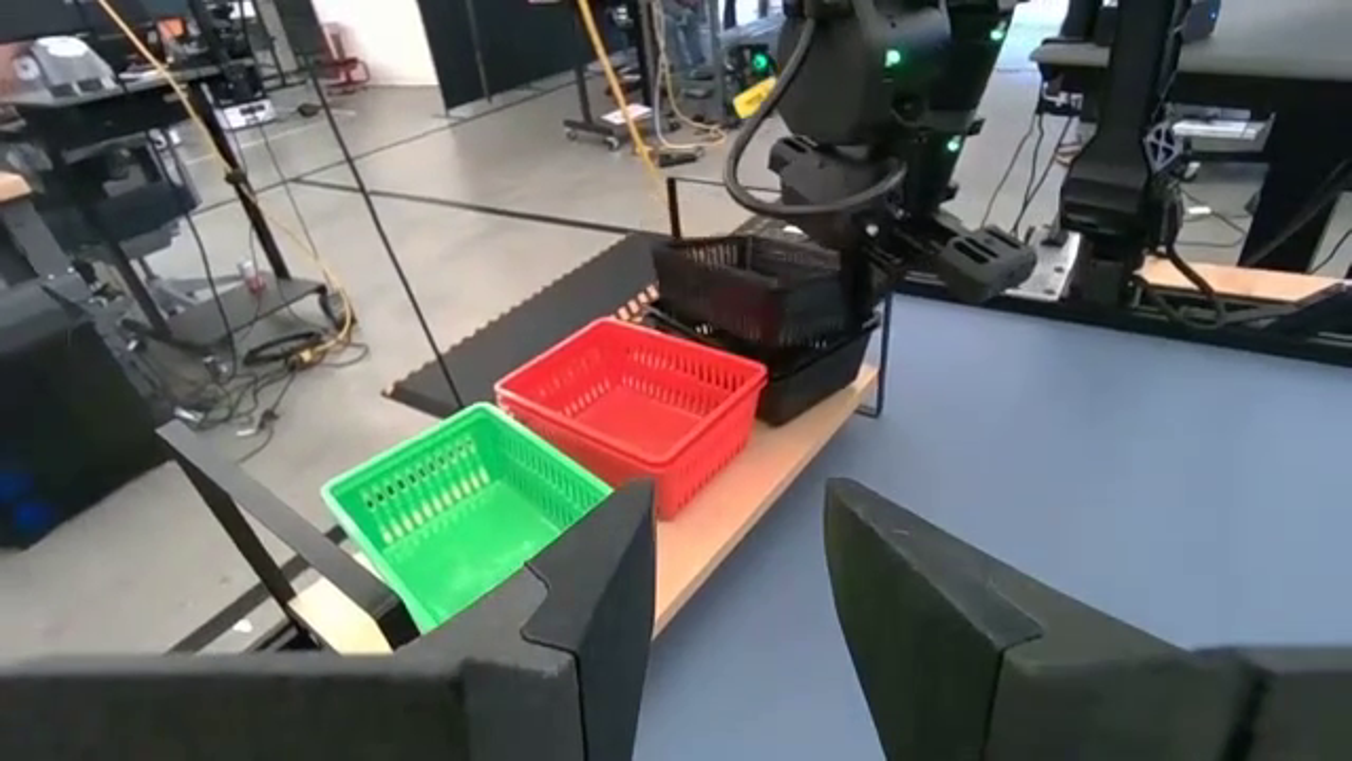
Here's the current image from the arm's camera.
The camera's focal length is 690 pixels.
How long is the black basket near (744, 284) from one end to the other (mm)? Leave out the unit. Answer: 138
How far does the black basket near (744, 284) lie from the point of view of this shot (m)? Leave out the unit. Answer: 0.448
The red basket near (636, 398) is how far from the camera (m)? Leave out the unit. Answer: 0.521
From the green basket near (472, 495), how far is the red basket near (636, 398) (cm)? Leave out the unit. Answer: 14.1
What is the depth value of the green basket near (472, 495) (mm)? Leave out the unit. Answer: 450
